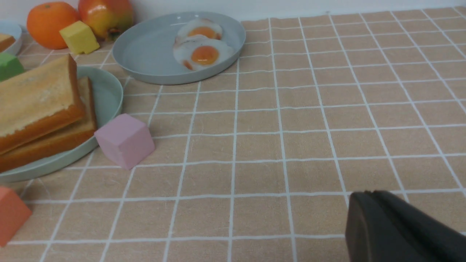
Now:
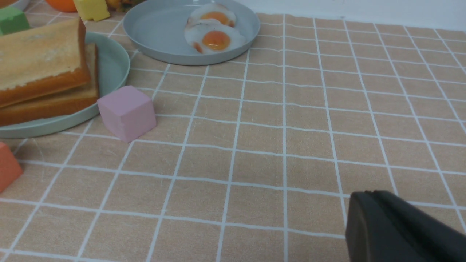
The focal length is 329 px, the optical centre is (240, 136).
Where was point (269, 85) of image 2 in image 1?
[261, 92]
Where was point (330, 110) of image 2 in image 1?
[325, 108]
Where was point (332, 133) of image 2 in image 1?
[330, 131]
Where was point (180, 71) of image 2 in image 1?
[173, 91]
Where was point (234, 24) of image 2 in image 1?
[221, 37]
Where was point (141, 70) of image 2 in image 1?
[135, 96]
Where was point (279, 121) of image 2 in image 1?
[275, 127]
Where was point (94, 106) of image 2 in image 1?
[92, 139]
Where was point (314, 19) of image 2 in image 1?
[299, 18]
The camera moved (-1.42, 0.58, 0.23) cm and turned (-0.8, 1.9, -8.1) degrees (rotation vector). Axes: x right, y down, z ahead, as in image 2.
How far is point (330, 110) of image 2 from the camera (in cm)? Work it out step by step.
In image 1: (325, 108)
Lens distortion: small
Without the rotation = (325, 108) rotated by (0.8, -1.9, 8.1) degrees = (317, 115)
Disparity in x = 317 - 330 = -13 px
Pixels from centre = 317 - 240 = 77 px
Depth = (focal length * move right - pixels from centre * move ahead) / disparity = (329 * (-1.42) - 77 * 0.23) / (-13) = (-467.18 - 17.71) / (-13) = -484.89 / (-13) = 37.3 cm
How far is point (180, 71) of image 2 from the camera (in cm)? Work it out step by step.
In image 1: (173, 91)
Lens distortion: small
Without the rotation = (173, 91) rotated by (0.8, -1.9, 8.1) degrees = (169, 76)
Disparity in x = 169 - 180 = -11 px
Pixels from centre = 169 - 240 = -71 px
Depth = (focal length * move right - pixels from centre * move ahead) / disparity = (329 * (-1.42) - (-71) * 0.23) / (-11) = (-467.18 - (-16.33)) / (-11) = -450.85 / (-11) = 41.0 cm
